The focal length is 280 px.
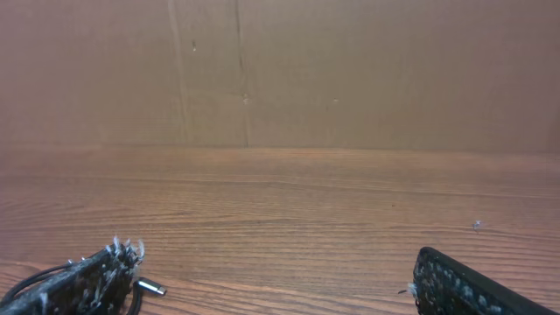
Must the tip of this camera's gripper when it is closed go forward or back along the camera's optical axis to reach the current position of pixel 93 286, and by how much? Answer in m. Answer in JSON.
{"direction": "back", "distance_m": 0.023}

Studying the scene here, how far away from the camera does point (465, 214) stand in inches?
15.81

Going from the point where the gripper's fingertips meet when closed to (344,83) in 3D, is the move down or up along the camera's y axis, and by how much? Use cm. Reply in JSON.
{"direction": "up", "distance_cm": 18.4}

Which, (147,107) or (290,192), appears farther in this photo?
(147,107)

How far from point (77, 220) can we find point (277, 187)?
0.318 meters

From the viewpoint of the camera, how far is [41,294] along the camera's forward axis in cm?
6.1

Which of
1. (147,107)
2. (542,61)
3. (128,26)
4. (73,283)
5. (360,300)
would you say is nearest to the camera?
(73,283)

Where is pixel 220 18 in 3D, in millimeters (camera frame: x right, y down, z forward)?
(-113, -274, 564)

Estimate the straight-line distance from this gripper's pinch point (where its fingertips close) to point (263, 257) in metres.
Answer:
0.270

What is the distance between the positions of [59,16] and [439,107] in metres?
0.826

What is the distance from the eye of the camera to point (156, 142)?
70.4 cm

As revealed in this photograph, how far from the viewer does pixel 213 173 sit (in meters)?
0.553

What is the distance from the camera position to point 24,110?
0.728 meters

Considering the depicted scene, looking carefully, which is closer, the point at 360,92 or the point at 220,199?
the point at 220,199

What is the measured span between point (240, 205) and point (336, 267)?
0.185 metres

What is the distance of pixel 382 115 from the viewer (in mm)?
595

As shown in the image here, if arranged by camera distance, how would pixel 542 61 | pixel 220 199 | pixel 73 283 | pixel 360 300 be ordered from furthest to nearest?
pixel 542 61 → pixel 220 199 → pixel 360 300 → pixel 73 283

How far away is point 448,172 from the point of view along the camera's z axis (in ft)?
1.682

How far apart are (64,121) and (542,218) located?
3.239ft

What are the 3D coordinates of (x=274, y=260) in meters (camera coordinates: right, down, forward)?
(-0.004, 0.126, 0.344)

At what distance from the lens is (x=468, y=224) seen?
1.259 ft

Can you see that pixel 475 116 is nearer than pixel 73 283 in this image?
No

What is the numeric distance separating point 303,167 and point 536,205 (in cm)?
36.5

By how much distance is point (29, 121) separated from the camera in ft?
2.427

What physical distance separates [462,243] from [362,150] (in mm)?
301

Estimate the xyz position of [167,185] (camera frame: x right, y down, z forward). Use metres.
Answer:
(-0.201, 0.054, 0.519)

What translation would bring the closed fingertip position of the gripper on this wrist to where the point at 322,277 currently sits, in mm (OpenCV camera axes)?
(50, 101, 221)
